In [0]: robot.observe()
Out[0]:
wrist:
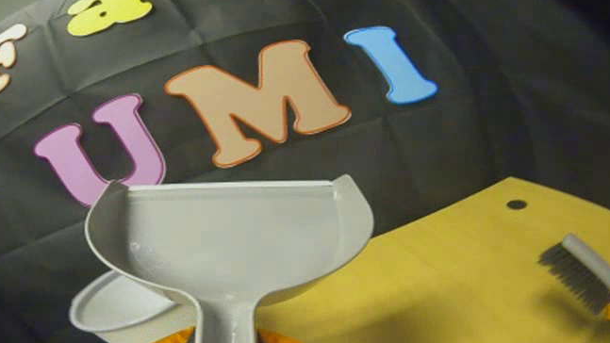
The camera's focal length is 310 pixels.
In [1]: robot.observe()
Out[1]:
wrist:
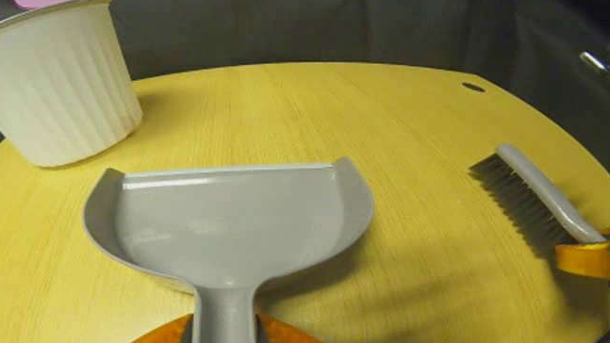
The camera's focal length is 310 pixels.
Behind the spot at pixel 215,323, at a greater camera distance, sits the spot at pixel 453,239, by 7 cm.
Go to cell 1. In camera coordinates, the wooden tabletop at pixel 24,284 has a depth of 12 cm.
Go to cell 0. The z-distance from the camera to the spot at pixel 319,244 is 18 cm.
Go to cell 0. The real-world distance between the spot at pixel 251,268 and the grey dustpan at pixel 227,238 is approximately 3 cm.
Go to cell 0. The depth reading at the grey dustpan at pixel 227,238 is 17 cm.
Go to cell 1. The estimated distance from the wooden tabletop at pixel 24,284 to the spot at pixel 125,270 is 8 cm.
